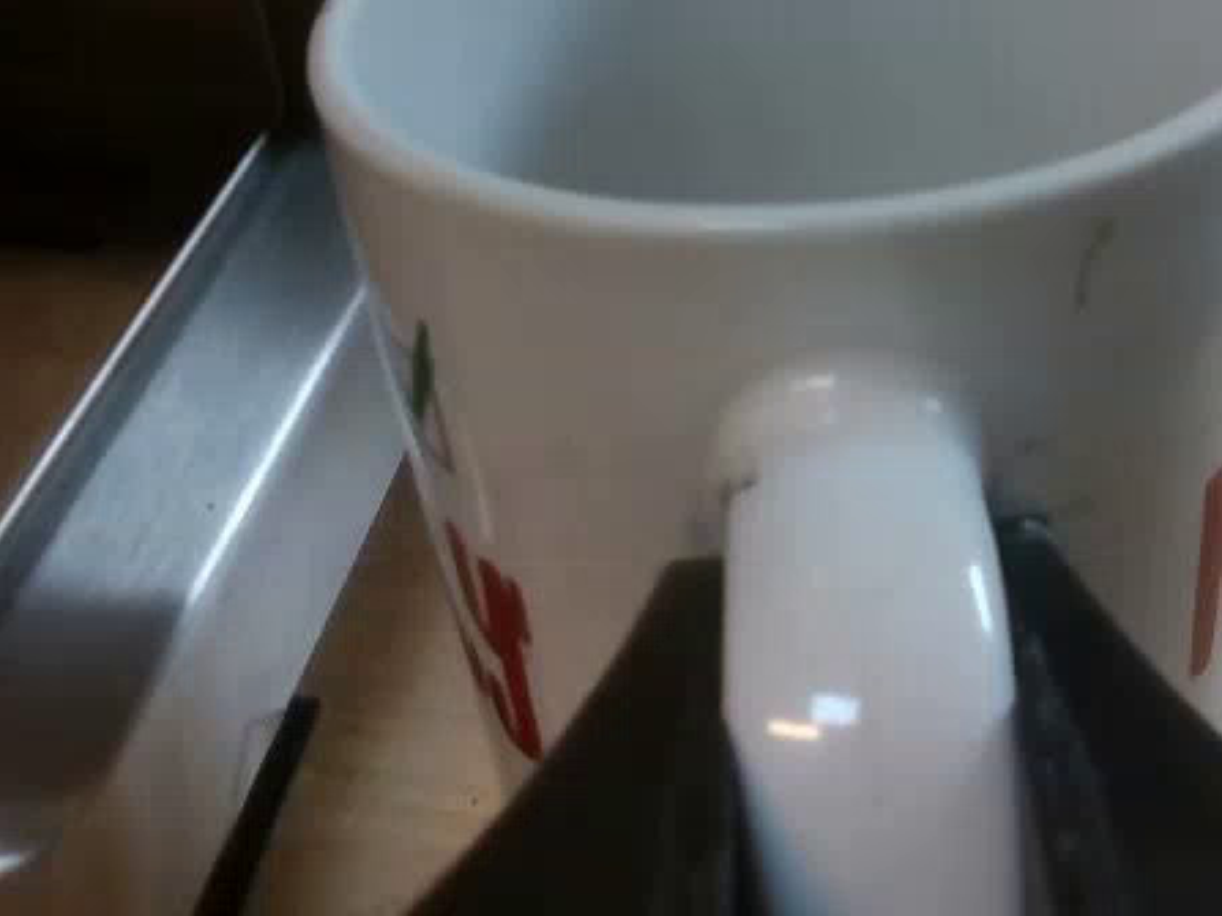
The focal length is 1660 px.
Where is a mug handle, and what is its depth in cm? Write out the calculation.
Pixel: (865, 627)
Edges: (722, 647), (1006, 632)
Apparent span = √((1006 − 722)² + (647 − 632)²) = 284 px
True span ≈ 1.6 cm
Distance from the camera = focal length × true span / apparent span = 1660 × 1.6 / 284 = 9.4 cm
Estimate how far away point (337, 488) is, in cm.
23.3
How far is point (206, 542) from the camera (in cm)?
20.6
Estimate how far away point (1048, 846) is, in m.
0.086
